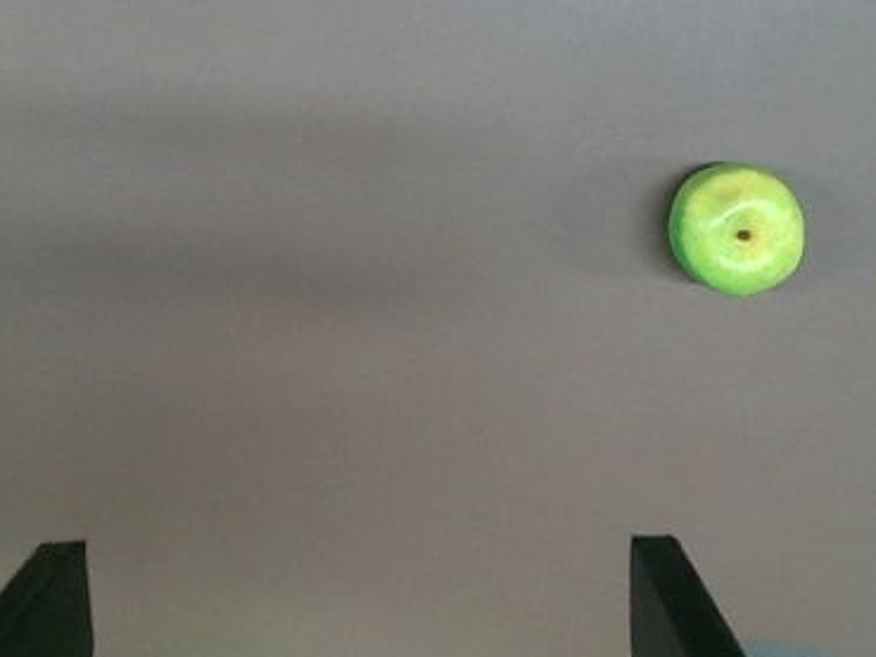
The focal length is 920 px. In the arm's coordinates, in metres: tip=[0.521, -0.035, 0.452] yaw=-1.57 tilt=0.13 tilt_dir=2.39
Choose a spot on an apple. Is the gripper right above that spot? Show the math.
Apple: pixel (734, 219)
Spot straight below the gripper: (460, 166)
Gap right in the picture ≈ 0.166 m
Gap up in the picture ≈ -0.022 m
Picture right, in the arm's axes = (cos(yaw), sin(yaw)) = (cos(-1.57), sin(-1.57)) = (0.001, -1.000)
Picture up, in the arm's axes = (-sin(yaw), cos(yaw)) = (1.000, 0.001)
Move = gap right · picture right + gap up · picture up = 0.166 · (0.001, -1.000) + (-0.022) · (1.000, 0.001) = (-0.022, -0.166) m
Goal = tip + move = (0.521, -0.035) + (-0.022, -0.166) = (0.499, -0.201) m
Distance to move = √((-0.022)² + (-0.166)²) = 0.167 m
Lined up (within 0.02 m)? 0.167 ≥ 0.02, so no
